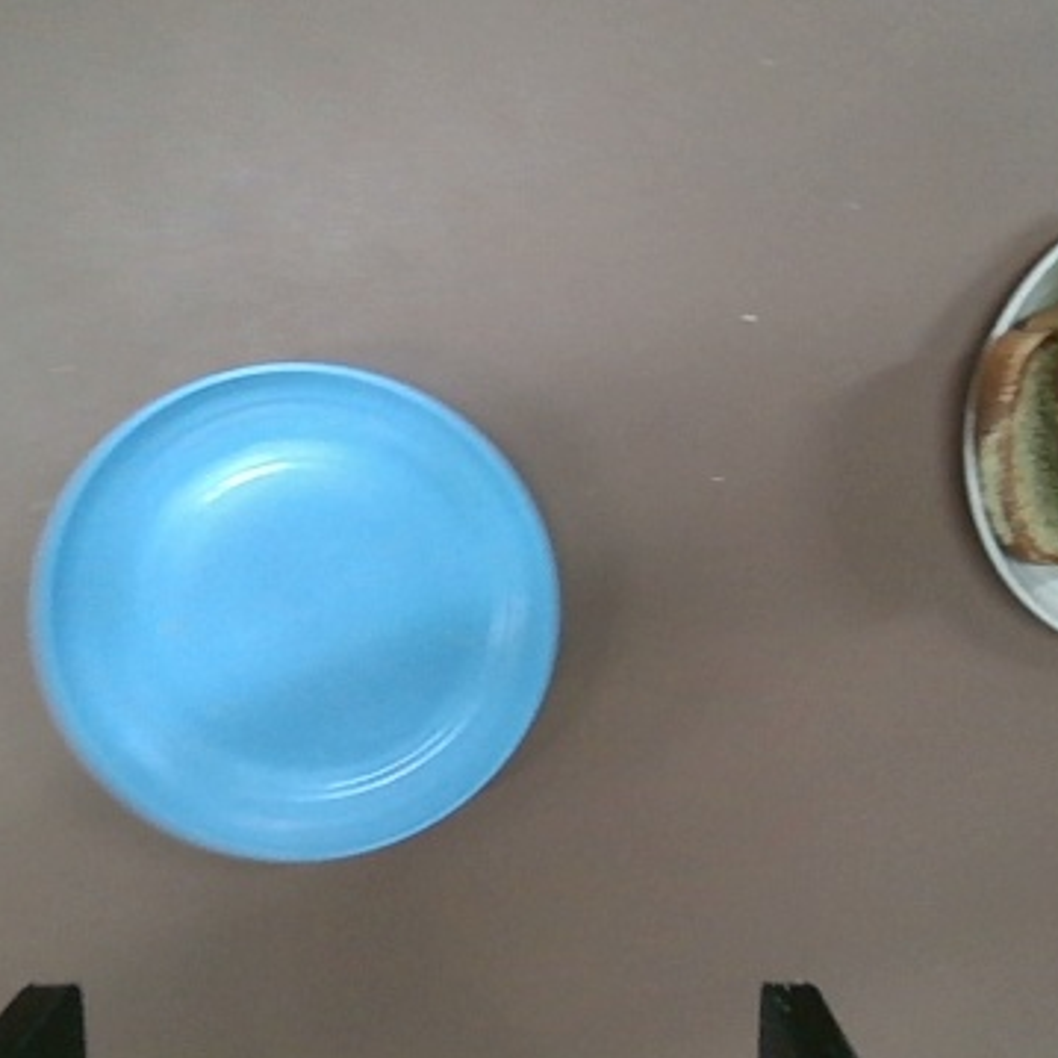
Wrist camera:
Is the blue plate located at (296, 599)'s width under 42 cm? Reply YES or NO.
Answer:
YES
